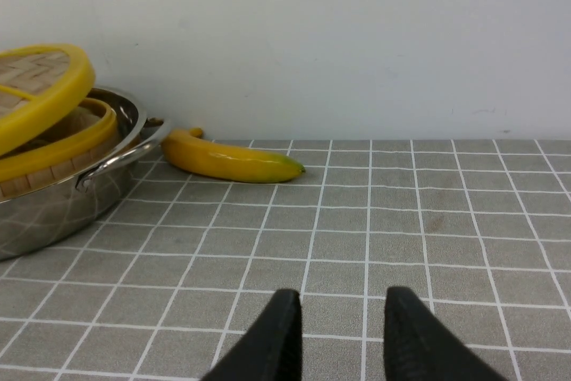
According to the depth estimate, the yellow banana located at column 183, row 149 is 20.2 inches from the camera.
